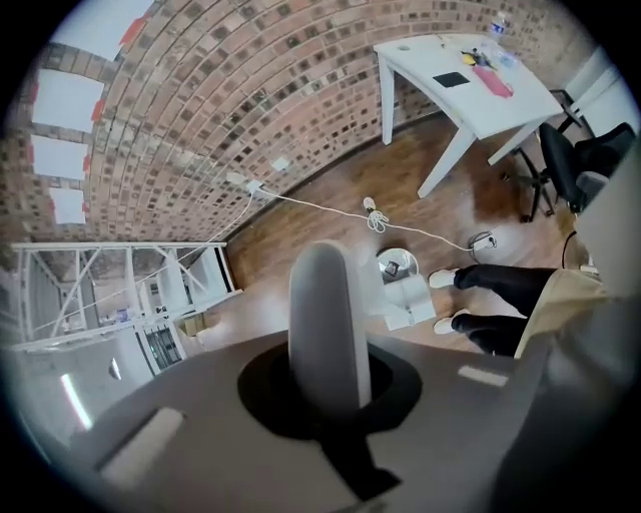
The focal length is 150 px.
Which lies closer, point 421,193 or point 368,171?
point 421,193

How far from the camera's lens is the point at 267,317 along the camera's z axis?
4.638 feet

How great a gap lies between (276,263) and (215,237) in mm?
735

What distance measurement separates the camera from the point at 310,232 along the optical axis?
1236 mm

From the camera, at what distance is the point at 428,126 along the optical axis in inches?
34.82

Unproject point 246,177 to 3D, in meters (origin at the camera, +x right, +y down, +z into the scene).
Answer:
(-0.503, -0.480, 0.873)

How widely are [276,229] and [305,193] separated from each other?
417 millimetres

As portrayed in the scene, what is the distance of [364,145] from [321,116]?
1.636 ft

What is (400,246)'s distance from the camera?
3.333 feet

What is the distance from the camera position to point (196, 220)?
3.240 ft

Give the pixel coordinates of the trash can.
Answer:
(397,264)

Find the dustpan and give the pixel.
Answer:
[409,301]

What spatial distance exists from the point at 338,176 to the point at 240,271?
53.23 inches

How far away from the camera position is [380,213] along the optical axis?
1.034 meters

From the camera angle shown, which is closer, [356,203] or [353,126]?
[353,126]

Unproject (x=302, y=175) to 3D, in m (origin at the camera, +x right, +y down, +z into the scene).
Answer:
(-0.167, -0.597, 1.122)

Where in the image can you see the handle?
(326, 321)

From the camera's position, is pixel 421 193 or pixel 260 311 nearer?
pixel 421 193

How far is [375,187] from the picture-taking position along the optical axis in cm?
106.1

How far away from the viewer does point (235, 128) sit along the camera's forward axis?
52.8 cm
